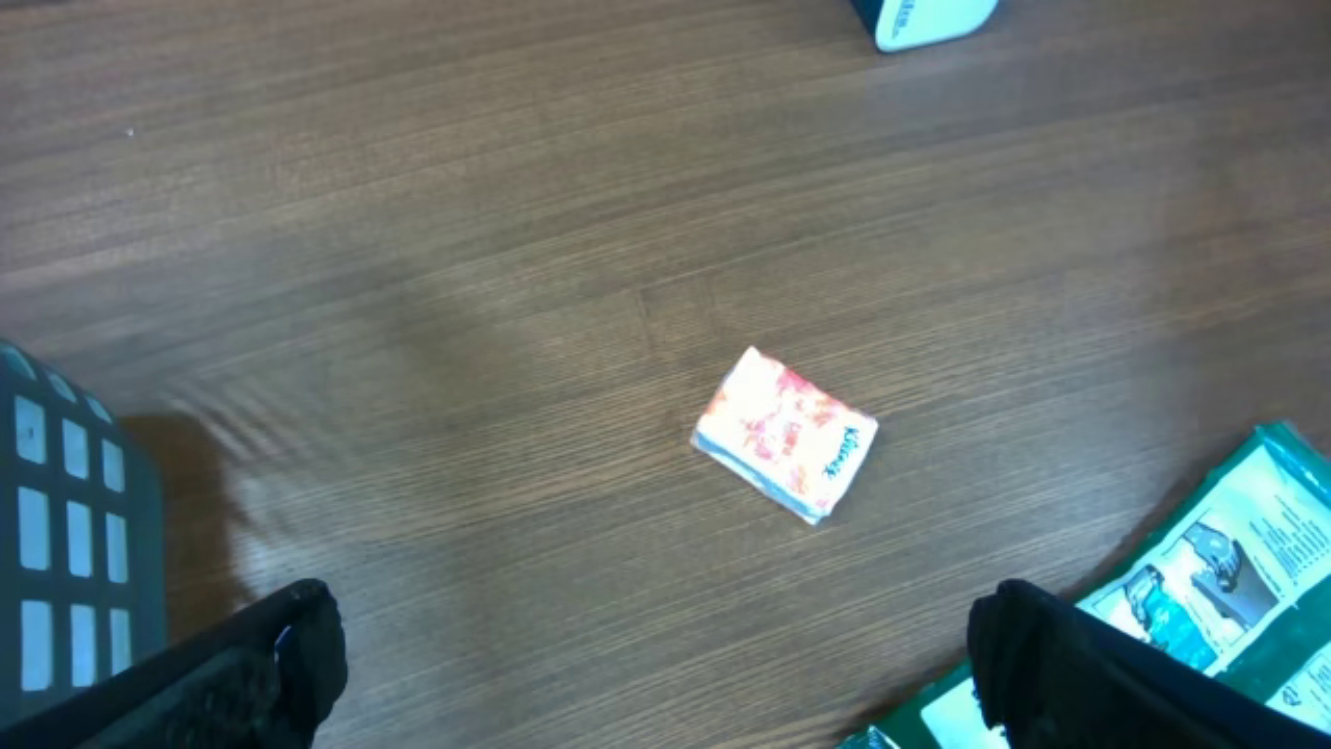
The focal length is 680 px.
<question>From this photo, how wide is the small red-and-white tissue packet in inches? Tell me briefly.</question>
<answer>About 2.9 inches.</answer>
